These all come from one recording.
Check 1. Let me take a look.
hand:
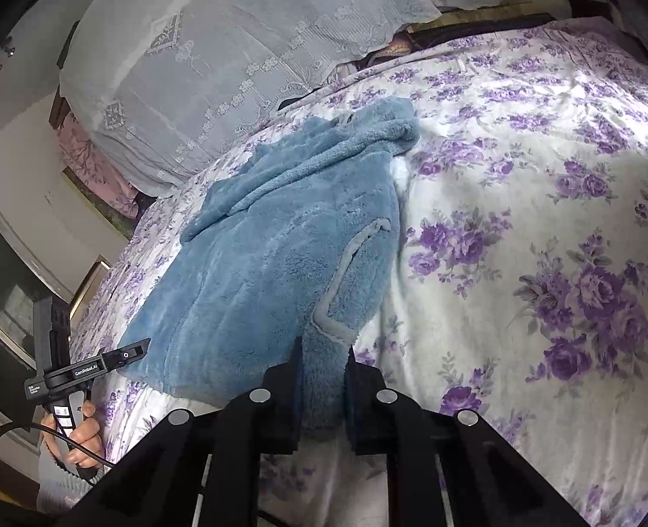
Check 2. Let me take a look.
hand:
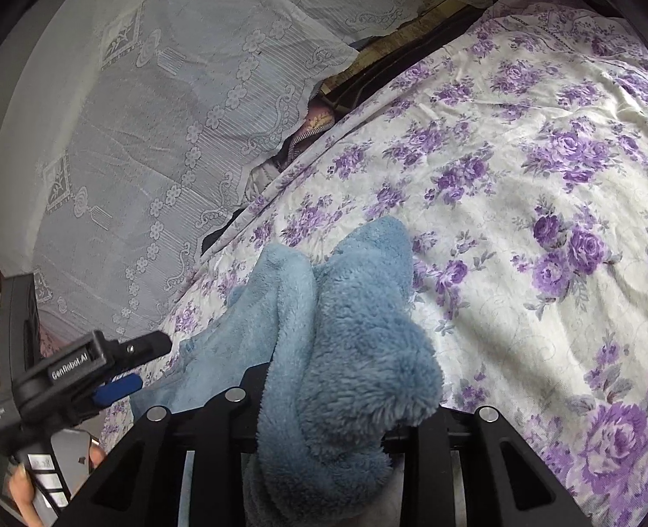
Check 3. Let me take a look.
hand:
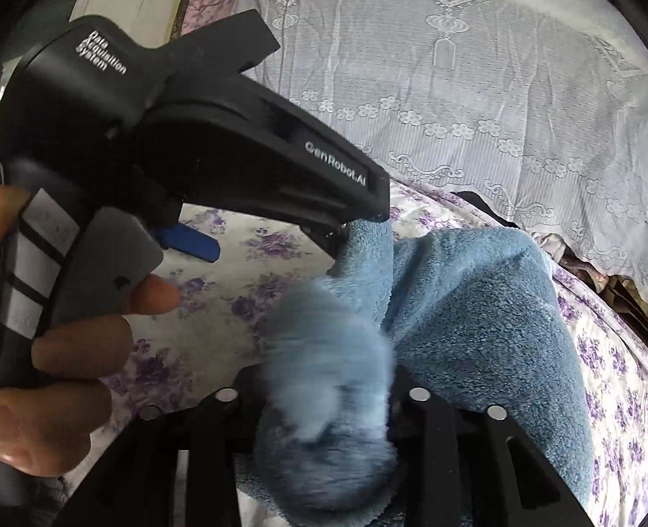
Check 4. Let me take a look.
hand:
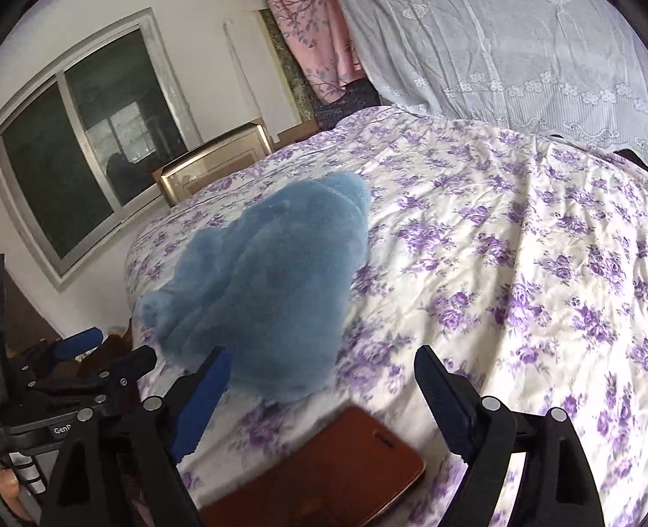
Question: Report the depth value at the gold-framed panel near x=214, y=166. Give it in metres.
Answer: approx. 1.277 m

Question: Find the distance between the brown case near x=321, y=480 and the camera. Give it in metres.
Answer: approx. 0.128 m

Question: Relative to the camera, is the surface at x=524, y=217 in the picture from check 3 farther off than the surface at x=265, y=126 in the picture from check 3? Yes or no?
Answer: yes

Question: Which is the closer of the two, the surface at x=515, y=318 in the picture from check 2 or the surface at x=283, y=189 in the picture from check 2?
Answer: the surface at x=515, y=318 in the picture from check 2

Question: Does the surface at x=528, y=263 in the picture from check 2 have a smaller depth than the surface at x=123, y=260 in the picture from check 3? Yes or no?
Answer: no

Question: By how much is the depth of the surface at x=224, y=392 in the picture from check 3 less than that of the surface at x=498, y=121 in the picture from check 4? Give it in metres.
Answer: 0.506 m

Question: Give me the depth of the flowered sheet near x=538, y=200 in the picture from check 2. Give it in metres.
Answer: approx. 0.105 m

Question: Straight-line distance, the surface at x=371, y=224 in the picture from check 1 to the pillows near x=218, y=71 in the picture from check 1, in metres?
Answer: approx. 0.877 m

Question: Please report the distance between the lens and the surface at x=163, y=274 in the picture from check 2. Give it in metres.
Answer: approx. 0.652 m

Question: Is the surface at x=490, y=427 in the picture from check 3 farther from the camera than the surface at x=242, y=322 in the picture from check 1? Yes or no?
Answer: no

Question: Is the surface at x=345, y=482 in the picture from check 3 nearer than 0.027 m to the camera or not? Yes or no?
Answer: no

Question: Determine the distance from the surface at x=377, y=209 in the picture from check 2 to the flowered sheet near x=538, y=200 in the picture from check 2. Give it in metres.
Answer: approx. 0.144 m

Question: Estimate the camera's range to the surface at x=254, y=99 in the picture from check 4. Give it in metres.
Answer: approx. 1.248 m

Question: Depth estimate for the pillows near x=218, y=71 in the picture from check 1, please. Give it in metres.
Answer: approx. 0.658 m

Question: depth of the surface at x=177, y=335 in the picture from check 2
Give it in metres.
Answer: approx. 0.432 m

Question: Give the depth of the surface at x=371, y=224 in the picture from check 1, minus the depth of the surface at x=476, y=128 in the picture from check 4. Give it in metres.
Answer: -0.400 m

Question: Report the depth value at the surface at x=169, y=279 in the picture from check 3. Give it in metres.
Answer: approx. 0.174 m

